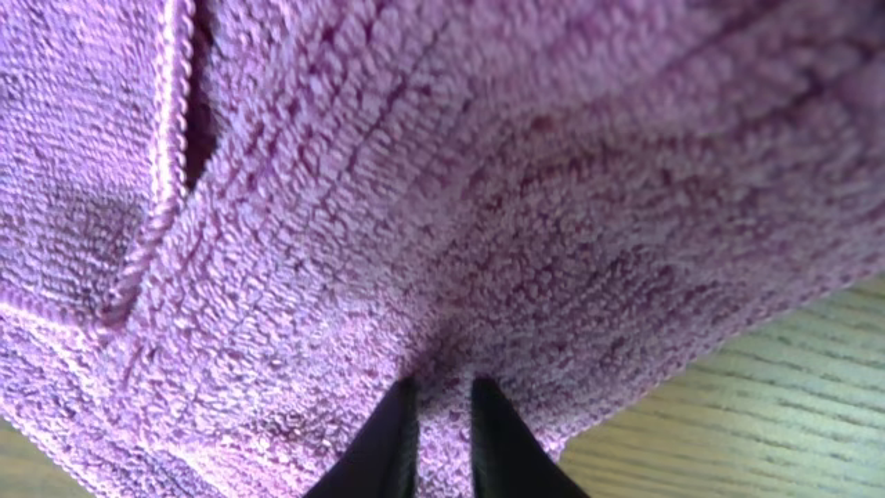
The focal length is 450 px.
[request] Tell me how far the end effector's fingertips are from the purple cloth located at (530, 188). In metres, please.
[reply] The fingertips are 0.051m from the purple cloth located at (530, 188).
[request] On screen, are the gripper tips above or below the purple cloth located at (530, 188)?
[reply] The gripper tips appear below the purple cloth located at (530, 188) in the photo.
